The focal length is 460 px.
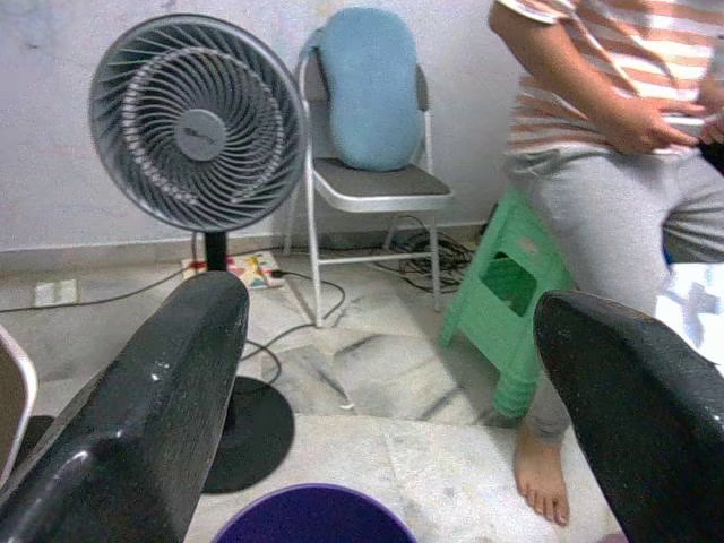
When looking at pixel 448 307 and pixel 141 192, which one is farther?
pixel 448 307

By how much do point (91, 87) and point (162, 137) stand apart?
0.297ft

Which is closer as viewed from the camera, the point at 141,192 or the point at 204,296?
the point at 204,296

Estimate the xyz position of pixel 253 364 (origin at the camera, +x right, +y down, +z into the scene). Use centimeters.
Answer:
(-27.3, 22.5, 111.9)

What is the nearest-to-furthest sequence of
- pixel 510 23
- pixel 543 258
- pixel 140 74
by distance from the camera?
pixel 140 74 → pixel 510 23 → pixel 543 258

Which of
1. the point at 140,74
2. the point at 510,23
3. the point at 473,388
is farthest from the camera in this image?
the point at 473,388

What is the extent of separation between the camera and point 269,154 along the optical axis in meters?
0.586

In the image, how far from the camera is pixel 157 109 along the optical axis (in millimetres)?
551

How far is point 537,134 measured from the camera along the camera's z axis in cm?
90.9

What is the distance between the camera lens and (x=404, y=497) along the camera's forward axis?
888mm

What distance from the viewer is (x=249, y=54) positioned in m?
0.540

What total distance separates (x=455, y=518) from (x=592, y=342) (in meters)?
0.915

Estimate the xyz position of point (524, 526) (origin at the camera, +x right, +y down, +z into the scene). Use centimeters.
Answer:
(29.9, 48.2, 86.8)

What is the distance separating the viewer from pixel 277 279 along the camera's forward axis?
1398 millimetres

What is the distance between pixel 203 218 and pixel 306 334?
0.676 m

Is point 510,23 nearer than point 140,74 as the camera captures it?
No

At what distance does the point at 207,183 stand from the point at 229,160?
0.042 meters

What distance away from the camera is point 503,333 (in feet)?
3.520

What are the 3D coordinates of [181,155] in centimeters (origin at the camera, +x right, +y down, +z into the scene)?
(-22.9, -14.5, 56.9)

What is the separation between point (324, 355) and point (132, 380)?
113.5cm

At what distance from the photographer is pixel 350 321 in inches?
51.12

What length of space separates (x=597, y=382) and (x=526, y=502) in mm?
979

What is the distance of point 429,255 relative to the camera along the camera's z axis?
1416mm
